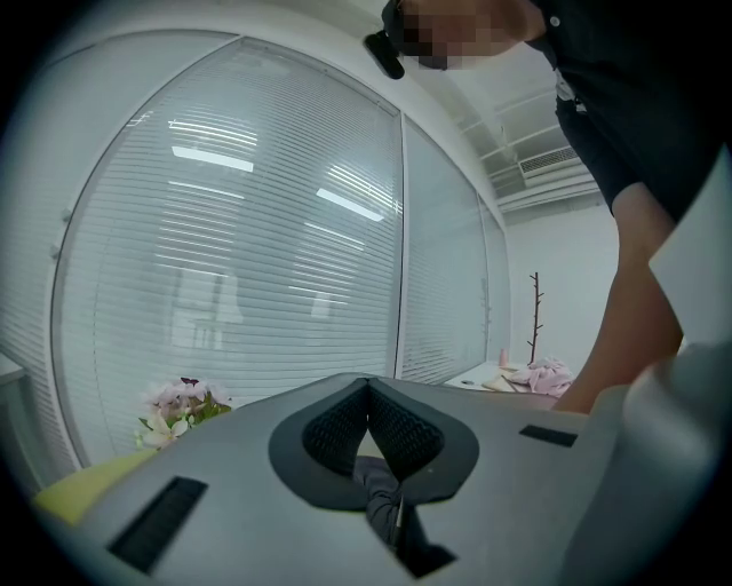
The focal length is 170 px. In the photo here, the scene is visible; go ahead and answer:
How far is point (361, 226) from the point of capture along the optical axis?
0.580 m

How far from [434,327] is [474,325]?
1.677 ft

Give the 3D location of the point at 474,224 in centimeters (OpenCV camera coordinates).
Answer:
(87.2, -56.5, 122.1)

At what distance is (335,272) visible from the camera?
514 mm

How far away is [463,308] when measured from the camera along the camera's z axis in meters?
0.971

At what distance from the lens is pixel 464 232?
1.083m

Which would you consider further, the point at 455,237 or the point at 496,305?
the point at 496,305

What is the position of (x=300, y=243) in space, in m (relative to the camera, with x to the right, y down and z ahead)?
(-0.185, -0.143, 0.455)

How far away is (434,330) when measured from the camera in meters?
0.771

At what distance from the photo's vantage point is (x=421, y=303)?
2.372 feet

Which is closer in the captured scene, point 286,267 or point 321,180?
point 286,267

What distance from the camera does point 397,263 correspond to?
656 mm

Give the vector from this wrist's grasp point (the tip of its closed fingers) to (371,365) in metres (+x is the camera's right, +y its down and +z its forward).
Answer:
(0.008, 0.190, 0.456)

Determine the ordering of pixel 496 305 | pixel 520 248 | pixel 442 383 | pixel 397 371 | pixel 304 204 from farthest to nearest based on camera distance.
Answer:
pixel 520 248
pixel 496 305
pixel 442 383
pixel 397 371
pixel 304 204

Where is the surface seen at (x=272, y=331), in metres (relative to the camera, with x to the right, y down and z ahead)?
(-0.237, 0.094, 0.402)

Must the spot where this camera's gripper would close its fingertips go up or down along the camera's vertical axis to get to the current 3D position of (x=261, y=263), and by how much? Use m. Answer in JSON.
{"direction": "up", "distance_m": 0.131}

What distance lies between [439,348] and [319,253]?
69.9cm

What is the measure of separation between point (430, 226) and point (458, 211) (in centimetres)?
45.6

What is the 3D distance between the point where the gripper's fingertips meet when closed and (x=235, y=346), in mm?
404

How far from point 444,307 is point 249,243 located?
2.789 feet

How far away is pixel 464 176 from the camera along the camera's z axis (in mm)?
1274

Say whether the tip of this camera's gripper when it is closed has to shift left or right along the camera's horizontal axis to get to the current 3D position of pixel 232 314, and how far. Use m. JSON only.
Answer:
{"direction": "left", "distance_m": 0.324}

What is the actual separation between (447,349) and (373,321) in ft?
1.703

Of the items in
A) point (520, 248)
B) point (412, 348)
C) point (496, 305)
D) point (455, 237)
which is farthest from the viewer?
point (520, 248)

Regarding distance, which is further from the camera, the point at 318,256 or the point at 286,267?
the point at 318,256

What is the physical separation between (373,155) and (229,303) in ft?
2.576

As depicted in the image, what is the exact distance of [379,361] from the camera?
1.920ft
